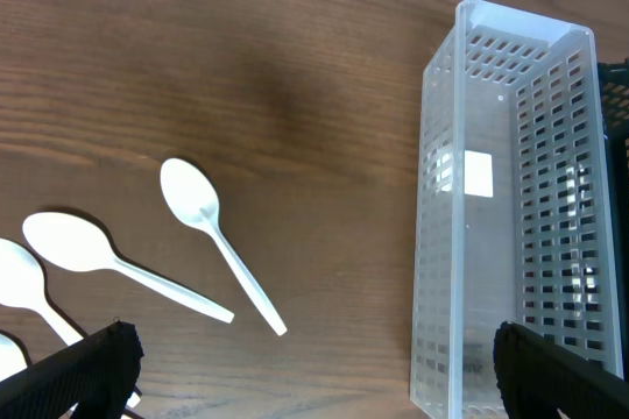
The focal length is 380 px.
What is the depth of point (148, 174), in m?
0.32
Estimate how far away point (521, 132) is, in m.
0.38
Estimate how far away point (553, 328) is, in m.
0.31
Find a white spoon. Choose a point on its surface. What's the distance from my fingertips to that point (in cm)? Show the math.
Where the fingertips would meet: pixel (309, 344), depth ≈ 9.5 cm
White spoon: pixel (189, 192), depth ≈ 31.4 cm
Forward = object depth − fingertip depth = 31.4 − 9.5 = 21.9 cm
Right of the fingertips ≈ -10.2 cm
Down from the fingertips ≈ -4.8 cm
Distance = √(forward² + right² + down²) = √(21.9² + (-10.2)² + (-4.8)²) = 24.6 cm
